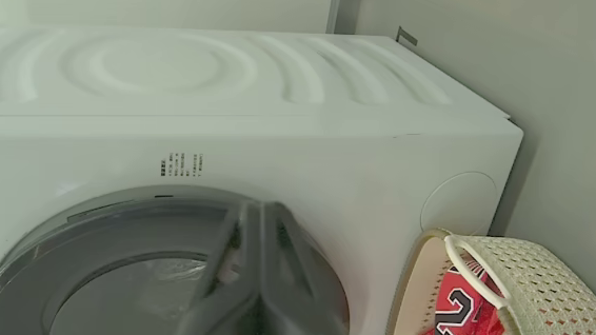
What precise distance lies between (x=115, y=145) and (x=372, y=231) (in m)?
0.342

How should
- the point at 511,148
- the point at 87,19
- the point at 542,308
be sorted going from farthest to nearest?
the point at 87,19 → the point at 511,148 → the point at 542,308

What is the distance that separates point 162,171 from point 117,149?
0.188ft

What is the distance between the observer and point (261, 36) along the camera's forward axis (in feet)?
3.082

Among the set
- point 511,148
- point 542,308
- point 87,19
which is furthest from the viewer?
point 87,19

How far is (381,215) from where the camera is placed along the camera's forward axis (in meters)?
0.678

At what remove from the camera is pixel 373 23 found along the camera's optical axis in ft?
4.065

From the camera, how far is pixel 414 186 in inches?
26.38

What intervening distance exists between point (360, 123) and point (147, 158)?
9.95 inches

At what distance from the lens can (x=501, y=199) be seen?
770 mm

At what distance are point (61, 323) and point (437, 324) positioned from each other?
0.509m

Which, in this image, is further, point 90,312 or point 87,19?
point 87,19

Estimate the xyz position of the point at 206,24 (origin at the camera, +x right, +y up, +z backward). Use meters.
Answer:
(-0.208, 0.320, -1.181)

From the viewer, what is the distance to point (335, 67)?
822 millimetres

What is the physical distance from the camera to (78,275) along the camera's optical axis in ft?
2.031

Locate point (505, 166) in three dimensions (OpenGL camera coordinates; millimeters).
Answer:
(264, -1, -695)

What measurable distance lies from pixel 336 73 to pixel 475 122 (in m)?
0.212

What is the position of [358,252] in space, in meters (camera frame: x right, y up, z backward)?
(0.080, -0.115, -0.698)

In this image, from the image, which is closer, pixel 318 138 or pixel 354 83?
pixel 318 138

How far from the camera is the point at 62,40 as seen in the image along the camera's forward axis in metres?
0.735

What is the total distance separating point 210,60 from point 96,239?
31.8 cm

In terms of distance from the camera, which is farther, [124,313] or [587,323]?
[124,313]

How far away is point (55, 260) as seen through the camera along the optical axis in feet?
1.926
